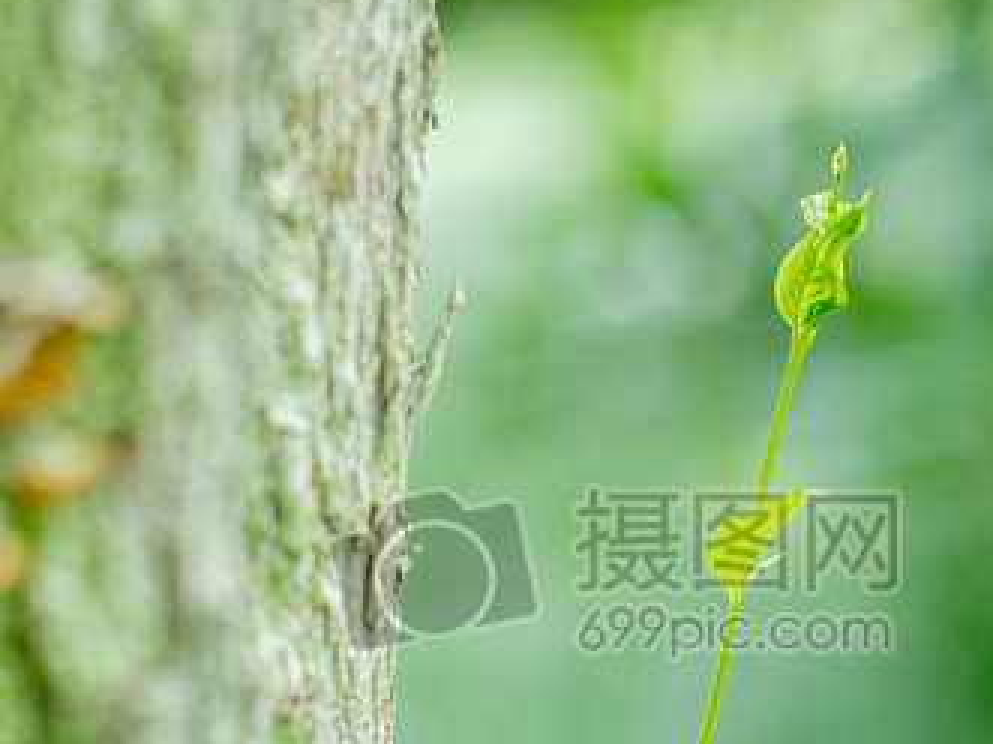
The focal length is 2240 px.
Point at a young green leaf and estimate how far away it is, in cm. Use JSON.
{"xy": [820, 256], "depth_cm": 25.3}
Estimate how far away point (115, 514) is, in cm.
20.5
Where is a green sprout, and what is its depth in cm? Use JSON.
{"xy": [730, 565], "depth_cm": 26.5}
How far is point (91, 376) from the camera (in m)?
0.203
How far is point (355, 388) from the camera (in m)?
0.247
